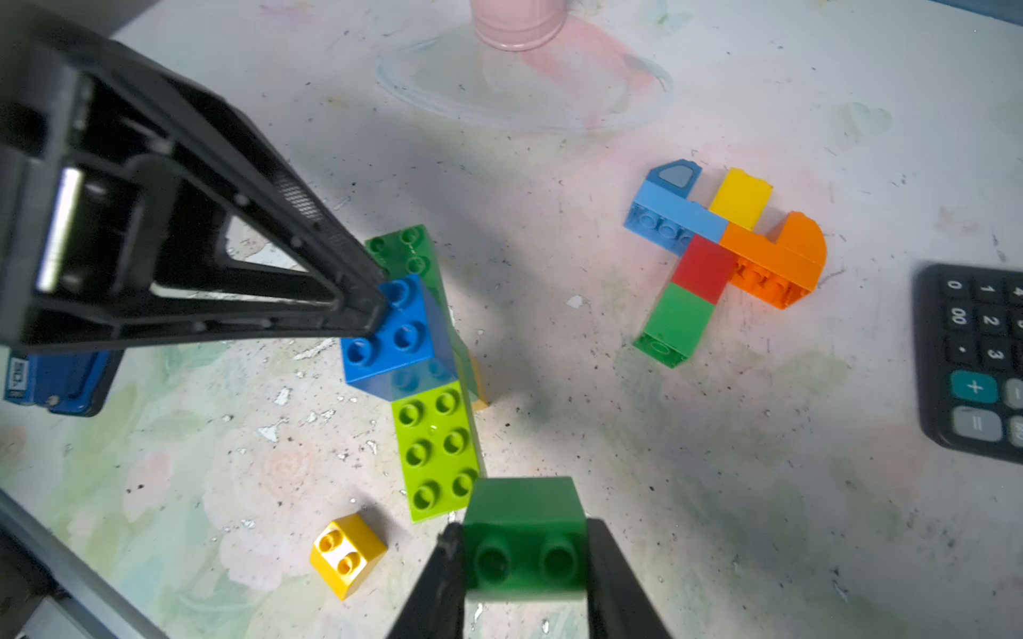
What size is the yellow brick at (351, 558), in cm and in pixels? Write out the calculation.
Actual span ≈ 3.5 cm
Edges: (325, 529), (366, 576)
Span in pixels = sqrt((366 - 325)^2 + (576 - 529)^2) = 62 px
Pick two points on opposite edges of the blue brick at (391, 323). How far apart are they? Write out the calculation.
Actual span ≈ 4.1 cm
Edges: (385, 283), (404, 397)
Span in pixels = sqrt((404 - 385)^2 + (397 - 283)^2) = 116 px
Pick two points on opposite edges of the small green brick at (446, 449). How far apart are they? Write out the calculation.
Actual span ≈ 2.9 cm
Edges: (400, 457), (476, 444)
Span in pixels = sqrt((476 - 400)^2 + (457 - 444)^2) = 77 px
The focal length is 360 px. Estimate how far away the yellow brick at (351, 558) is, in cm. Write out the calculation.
Distance from the camera = focal length * actual span / span in pixels = 360 * 3.5 / 62 = 20.3 cm
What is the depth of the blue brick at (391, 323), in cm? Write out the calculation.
Distance from the camera = focal length * actual span / span in pixels = 360 * 4.1 / 116 = 12.7 cm
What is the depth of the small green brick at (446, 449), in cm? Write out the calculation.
Distance from the camera = focal length * actual span / span in pixels = 360 * 2.9 / 77 = 13.6 cm
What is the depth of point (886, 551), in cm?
21.7
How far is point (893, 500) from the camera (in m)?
0.224
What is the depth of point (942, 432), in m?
0.226
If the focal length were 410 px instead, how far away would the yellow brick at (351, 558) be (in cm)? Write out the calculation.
Distance from the camera = focal length * actual span / span in pixels = 410 * 3.5 / 62 = 23.1 cm
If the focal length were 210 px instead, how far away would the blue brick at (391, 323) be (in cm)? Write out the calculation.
Distance from the camera = focal length * actual span / span in pixels = 210 * 4.1 / 116 = 7.4 cm
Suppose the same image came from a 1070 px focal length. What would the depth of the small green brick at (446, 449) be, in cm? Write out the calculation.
Distance from the camera = focal length * actual span / span in pixels = 1070 * 2.9 / 77 = 40.3 cm
